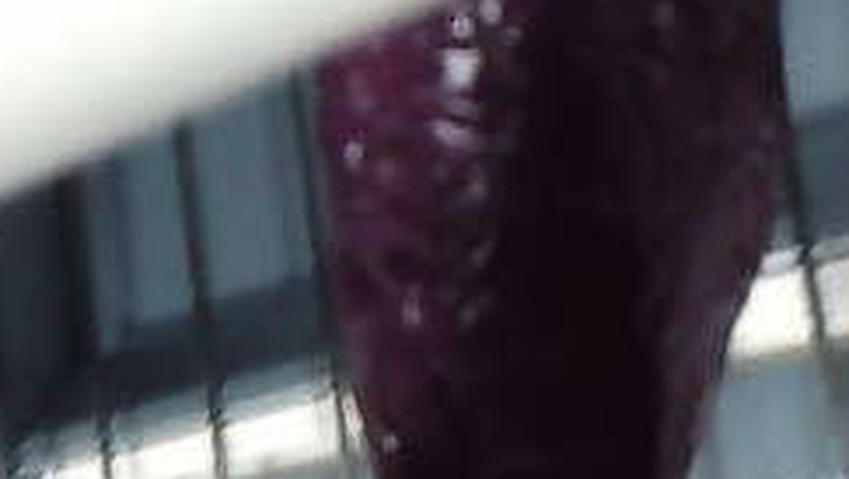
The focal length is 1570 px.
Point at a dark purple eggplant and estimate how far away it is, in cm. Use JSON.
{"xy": [557, 148], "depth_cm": 10.5}
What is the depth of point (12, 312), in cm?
30.0
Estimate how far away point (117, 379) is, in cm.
29.7
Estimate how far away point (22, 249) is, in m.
0.305
